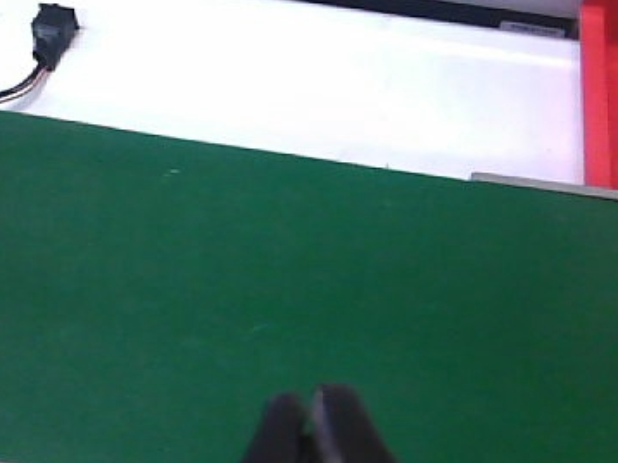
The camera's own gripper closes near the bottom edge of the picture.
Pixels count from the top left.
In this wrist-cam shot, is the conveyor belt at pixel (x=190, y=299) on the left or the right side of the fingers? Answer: left
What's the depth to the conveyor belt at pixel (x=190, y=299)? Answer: roughly 32 centimetres
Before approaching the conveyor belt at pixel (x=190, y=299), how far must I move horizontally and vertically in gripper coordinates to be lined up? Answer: 5 centimetres left; 7 centimetres down
